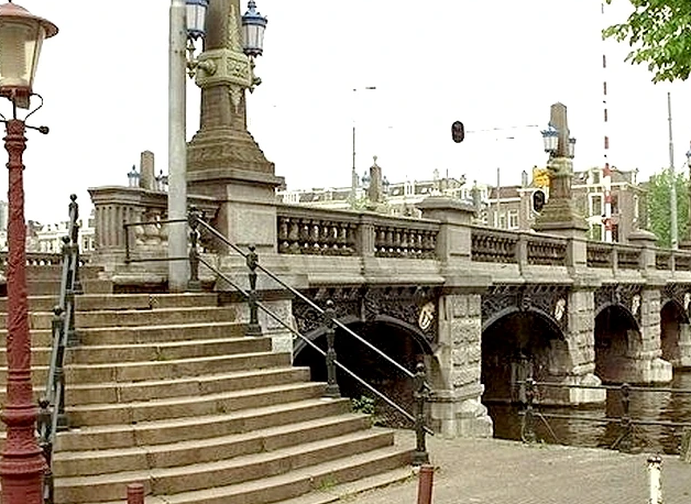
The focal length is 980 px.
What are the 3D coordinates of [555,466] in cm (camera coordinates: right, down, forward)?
(252, 258, 1158)

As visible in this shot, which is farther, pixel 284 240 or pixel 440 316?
pixel 440 316

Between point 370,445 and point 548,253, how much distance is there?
1344 centimetres

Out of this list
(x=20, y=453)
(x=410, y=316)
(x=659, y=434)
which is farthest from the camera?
(x=659, y=434)

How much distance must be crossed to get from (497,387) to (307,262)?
14.1m

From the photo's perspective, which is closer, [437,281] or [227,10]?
[227,10]

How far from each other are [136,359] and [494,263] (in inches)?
431

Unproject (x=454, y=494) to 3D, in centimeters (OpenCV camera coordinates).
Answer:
(110, 243, 969)

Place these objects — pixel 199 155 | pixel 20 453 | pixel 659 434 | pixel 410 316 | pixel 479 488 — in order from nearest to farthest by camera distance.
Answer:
pixel 20 453, pixel 479 488, pixel 199 155, pixel 410 316, pixel 659 434

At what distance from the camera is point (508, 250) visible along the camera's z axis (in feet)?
68.8

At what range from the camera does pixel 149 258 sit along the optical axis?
13014 millimetres

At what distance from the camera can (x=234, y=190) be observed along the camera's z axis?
13.0m

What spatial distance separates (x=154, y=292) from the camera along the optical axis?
12.9 meters

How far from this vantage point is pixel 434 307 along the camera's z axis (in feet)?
57.3

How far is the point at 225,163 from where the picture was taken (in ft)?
43.0

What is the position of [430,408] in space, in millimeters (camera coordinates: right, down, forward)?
(1578, 2902, 17939)

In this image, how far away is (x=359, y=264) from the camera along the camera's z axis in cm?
1489

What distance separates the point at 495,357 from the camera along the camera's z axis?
26460 millimetres

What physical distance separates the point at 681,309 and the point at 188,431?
3005 centimetres

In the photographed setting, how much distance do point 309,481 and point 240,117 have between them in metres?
5.90

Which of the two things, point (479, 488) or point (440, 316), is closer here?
point (479, 488)

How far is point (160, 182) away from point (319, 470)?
24.2 meters

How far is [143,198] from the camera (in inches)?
524
